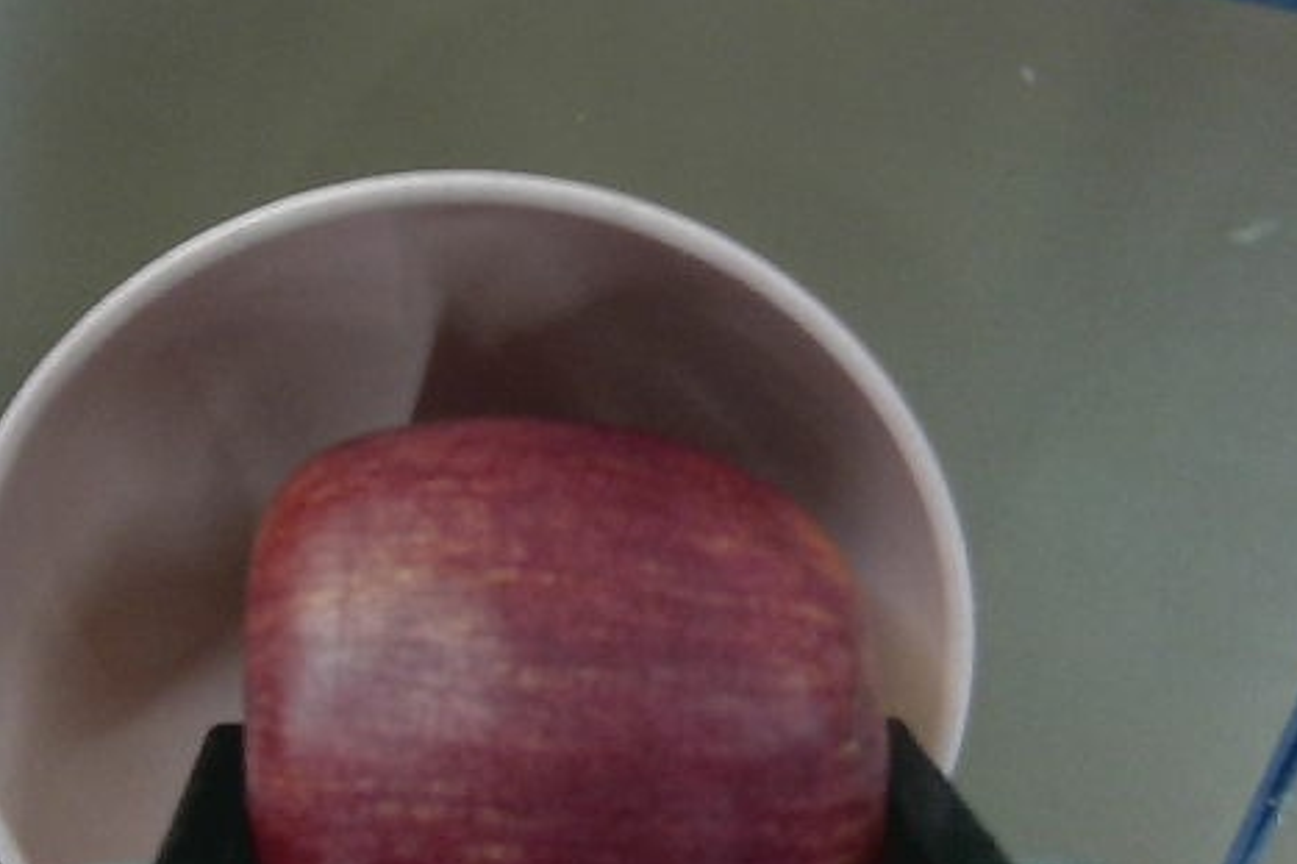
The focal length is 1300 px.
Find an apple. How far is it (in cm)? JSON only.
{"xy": [570, 770], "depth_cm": 12.5}
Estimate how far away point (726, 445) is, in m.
0.18
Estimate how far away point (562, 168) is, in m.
0.19
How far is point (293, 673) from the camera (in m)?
0.13
